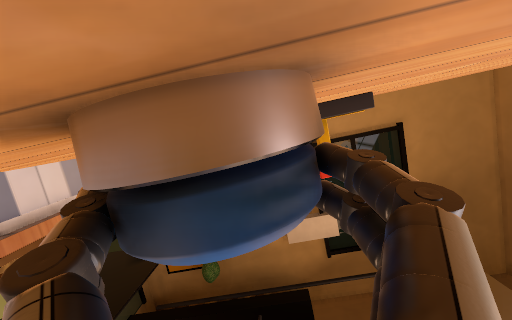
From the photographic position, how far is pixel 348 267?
386.9 centimetres

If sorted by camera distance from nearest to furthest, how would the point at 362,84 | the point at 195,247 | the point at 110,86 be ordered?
1. the point at 110,86
2. the point at 195,247
3. the point at 362,84

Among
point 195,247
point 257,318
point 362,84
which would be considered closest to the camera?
point 195,247

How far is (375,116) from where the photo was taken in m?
3.472

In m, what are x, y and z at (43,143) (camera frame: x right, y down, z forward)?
(-0.137, -0.011, 0.150)

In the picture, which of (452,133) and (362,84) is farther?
(452,133)

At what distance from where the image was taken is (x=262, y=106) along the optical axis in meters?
0.078

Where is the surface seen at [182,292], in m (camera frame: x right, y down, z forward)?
(-1.304, 2.351, 4.128)

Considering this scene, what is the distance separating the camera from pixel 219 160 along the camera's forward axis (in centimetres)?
7.3

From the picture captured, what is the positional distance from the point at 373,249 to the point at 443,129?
4352 mm

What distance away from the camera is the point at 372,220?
9.7cm

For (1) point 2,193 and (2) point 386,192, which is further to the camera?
(1) point 2,193

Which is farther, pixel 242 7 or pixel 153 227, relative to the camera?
pixel 153 227

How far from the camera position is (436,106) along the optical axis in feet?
11.155

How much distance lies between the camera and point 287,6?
0.126ft

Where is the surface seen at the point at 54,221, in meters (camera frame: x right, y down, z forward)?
(-0.899, 0.274, 1.038)

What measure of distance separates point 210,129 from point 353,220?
7.5 cm

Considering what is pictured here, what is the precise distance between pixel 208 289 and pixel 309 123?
184.38 inches

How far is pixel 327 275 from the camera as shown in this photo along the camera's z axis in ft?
12.838

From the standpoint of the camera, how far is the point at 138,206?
0.083 meters

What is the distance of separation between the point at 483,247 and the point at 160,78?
5.311 m

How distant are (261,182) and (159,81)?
0.151ft

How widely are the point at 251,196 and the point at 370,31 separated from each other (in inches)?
2.40
